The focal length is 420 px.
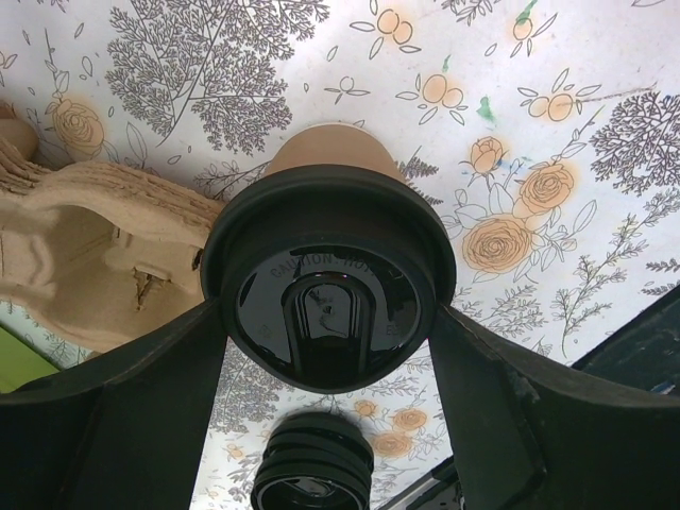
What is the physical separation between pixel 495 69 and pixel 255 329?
0.516 feet

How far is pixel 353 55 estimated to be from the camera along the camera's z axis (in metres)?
0.19

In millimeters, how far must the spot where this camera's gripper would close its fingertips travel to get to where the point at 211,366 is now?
44

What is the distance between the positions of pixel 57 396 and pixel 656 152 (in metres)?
0.26

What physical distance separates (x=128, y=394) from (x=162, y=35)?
0.570 ft

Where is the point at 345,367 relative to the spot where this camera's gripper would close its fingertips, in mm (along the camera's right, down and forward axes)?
(7, 21, 3)

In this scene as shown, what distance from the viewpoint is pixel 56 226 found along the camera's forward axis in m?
0.19

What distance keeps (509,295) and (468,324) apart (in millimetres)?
166

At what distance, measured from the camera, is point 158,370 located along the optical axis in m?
0.09

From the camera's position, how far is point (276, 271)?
127 millimetres

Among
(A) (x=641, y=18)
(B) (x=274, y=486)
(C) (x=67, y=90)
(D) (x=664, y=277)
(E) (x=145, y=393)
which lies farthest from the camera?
(B) (x=274, y=486)

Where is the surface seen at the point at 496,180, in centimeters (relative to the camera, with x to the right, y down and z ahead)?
(8.7, -4.2, 22.0)

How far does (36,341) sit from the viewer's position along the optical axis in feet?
1.02

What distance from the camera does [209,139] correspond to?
216mm

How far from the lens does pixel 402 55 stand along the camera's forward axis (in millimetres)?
188

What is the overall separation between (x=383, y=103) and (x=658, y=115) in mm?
132

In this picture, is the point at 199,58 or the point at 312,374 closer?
the point at 312,374

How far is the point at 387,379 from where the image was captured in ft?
1.03

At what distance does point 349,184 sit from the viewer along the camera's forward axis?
122 millimetres

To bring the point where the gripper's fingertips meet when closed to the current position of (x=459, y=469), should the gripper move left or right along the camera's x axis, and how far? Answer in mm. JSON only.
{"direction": "right", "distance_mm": 37}

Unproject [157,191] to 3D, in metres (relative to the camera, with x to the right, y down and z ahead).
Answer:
(-0.074, -0.029, 0.178)

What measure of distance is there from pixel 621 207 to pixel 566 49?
0.308ft

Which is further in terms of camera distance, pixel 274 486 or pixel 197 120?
pixel 274 486

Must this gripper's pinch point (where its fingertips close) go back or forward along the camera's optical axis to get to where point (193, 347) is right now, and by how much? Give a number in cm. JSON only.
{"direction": "back", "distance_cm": 3.5}

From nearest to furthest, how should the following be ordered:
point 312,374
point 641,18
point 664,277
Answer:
point 312,374 → point 641,18 → point 664,277

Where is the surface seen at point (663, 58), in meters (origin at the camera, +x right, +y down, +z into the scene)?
(0.147, -0.089, 0.183)

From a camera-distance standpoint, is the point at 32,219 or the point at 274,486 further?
the point at 274,486
